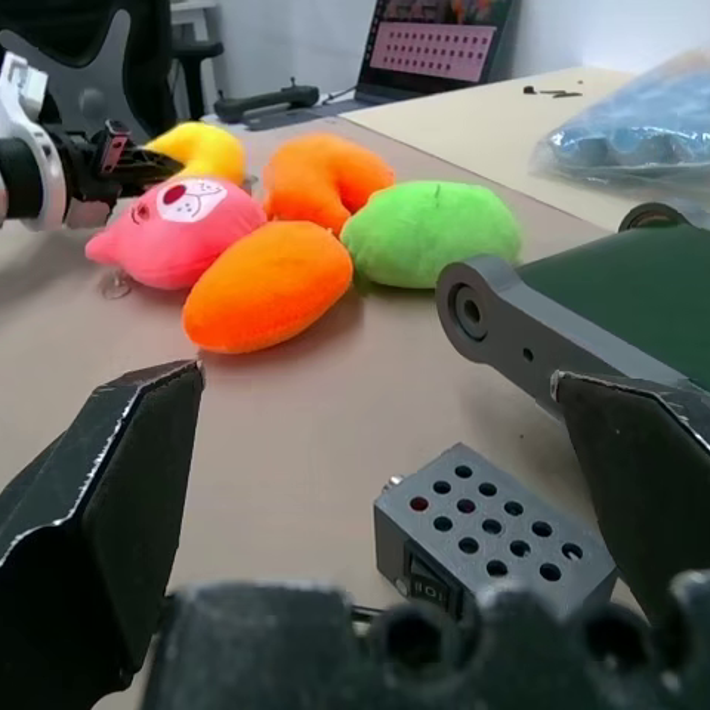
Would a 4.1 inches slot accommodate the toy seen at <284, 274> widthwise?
Yes
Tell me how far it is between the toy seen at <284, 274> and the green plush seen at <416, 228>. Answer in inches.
3.3
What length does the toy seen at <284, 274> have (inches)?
3.5
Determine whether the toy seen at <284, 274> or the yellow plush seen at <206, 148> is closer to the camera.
toy
